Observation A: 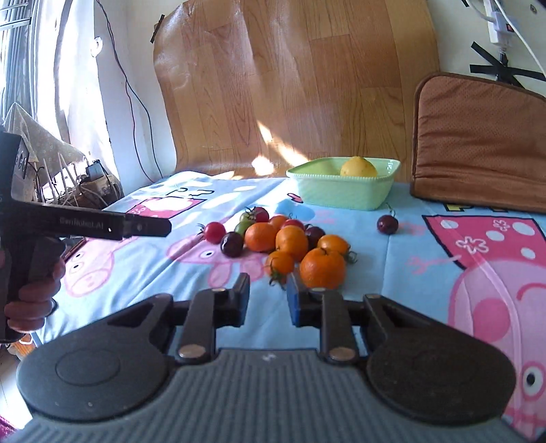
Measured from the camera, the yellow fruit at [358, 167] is 40 cm away.
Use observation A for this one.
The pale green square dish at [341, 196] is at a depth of 36 cm.
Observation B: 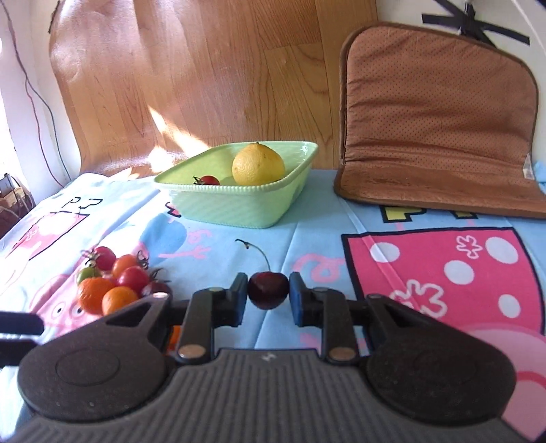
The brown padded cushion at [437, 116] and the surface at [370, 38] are 15 cm apart.
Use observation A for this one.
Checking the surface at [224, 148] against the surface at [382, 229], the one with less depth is the surface at [382, 229].
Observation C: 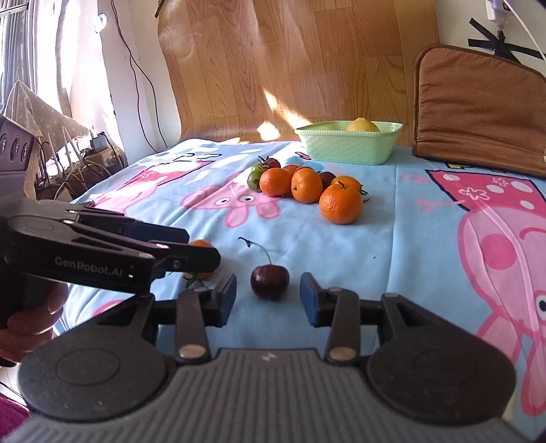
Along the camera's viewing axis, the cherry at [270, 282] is 15 cm out.
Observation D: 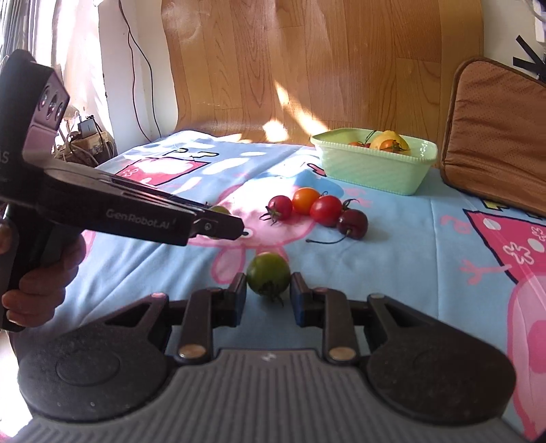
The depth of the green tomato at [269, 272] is 13 cm.
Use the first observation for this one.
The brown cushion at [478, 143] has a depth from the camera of 36 cm.
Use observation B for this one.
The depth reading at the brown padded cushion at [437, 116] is 30 cm.
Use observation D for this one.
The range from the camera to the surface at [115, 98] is 61 cm.
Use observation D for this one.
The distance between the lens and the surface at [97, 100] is 60 cm.
